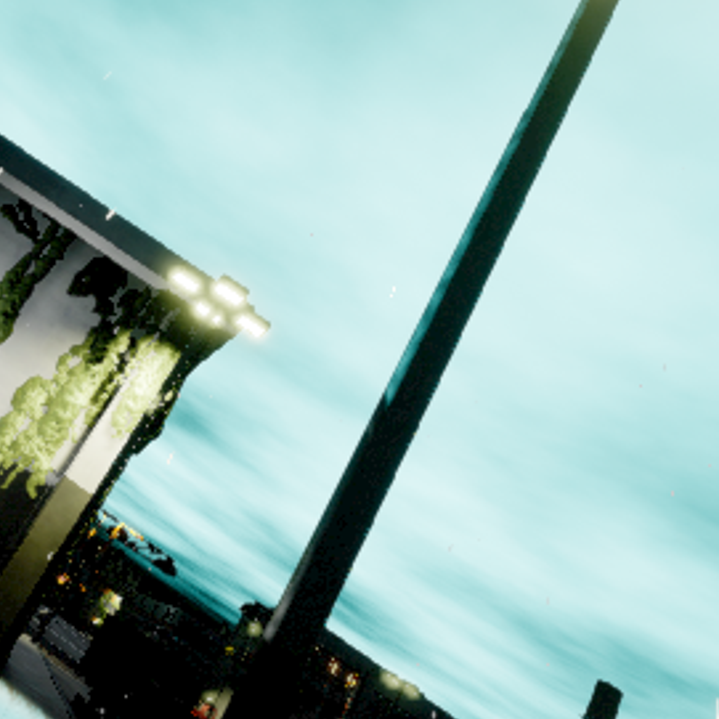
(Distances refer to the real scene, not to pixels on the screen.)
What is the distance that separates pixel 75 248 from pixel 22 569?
750 cm

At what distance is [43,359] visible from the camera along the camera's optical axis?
19577 mm

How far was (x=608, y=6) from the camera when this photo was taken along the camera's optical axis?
5759mm

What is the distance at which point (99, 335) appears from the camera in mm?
20162

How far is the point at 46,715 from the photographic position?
87.0 feet

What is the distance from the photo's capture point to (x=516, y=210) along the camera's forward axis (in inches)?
201

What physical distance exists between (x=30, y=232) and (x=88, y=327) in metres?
2.84

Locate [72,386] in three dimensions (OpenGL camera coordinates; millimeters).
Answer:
(-6807, -626, -19620)

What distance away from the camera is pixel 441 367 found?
15.5ft

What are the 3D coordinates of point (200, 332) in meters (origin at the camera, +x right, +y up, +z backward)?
(-3.59, 0.63, -18.76)

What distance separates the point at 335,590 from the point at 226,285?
1428 centimetres

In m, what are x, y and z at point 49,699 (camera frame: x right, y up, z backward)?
(-10.93, -11.48, -30.43)

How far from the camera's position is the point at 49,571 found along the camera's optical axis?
16.7 metres

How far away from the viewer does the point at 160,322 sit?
66.7 ft

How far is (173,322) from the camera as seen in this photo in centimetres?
2047
